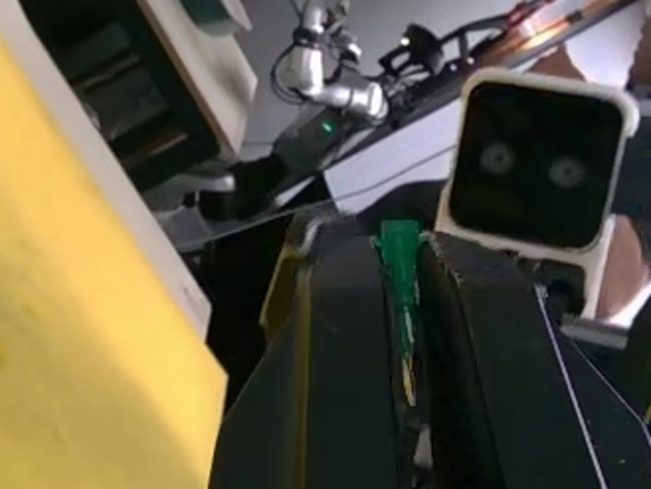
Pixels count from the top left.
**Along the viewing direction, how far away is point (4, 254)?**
Around 39.1 cm.

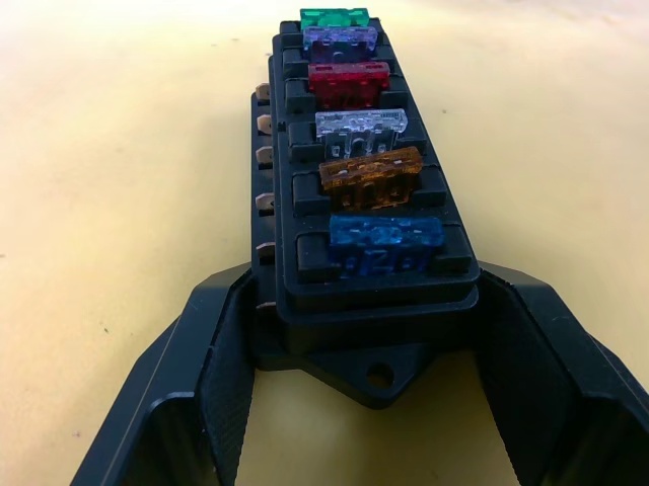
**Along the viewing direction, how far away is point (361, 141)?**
Around 9.0 cm.

